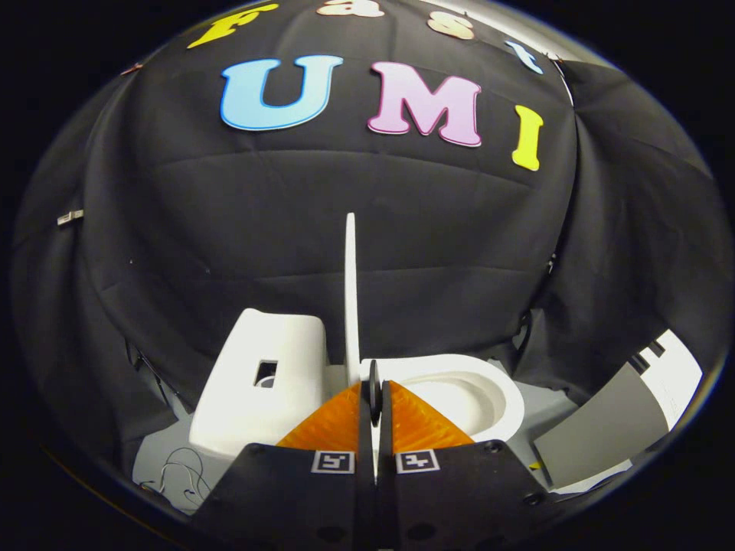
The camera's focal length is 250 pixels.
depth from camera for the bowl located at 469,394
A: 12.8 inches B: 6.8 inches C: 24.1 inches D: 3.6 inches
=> C
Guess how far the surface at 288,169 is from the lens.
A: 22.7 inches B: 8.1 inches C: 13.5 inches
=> A
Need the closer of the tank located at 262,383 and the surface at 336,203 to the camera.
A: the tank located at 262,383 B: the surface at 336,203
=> A
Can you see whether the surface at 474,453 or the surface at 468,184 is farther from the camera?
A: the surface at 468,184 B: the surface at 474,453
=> A
